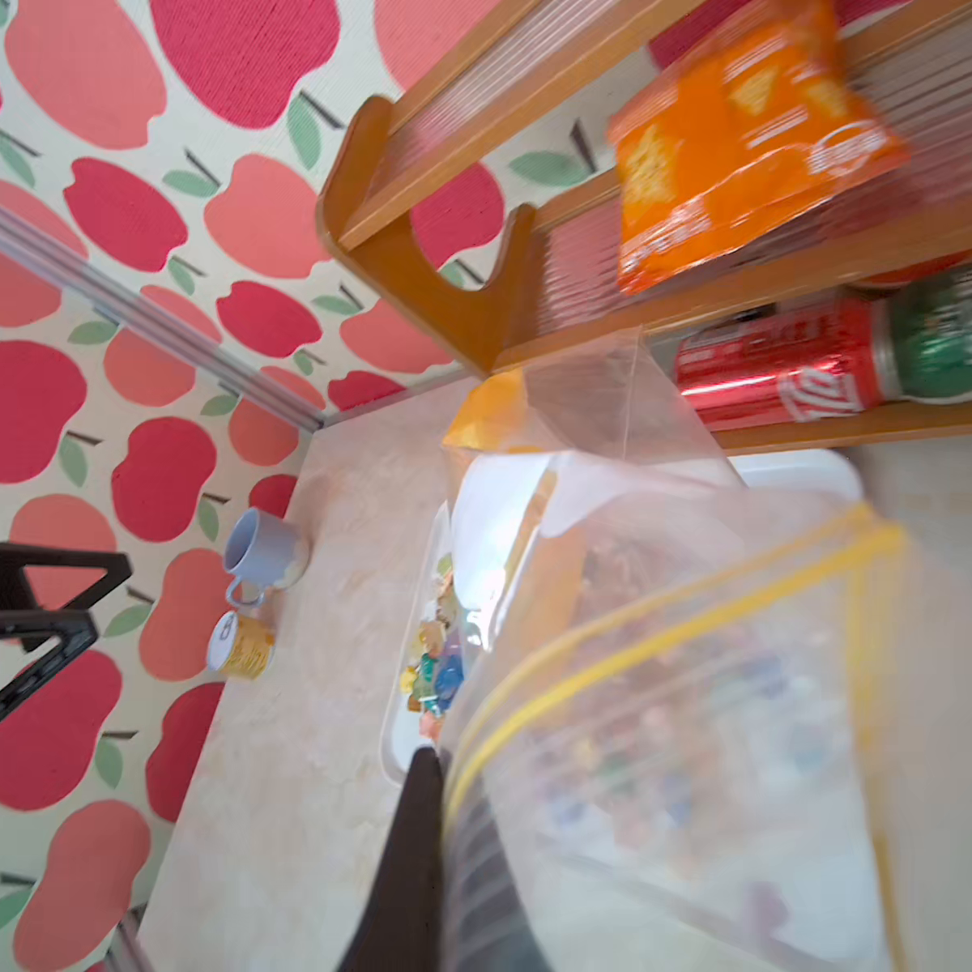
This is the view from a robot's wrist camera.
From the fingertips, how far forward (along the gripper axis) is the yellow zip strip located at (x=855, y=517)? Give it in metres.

0.220 m

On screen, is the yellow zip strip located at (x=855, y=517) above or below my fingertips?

Above

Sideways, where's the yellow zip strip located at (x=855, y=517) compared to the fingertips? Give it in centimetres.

Right 25.0 cm

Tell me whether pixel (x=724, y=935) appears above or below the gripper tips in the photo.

Below

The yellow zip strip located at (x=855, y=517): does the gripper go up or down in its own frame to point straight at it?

Down

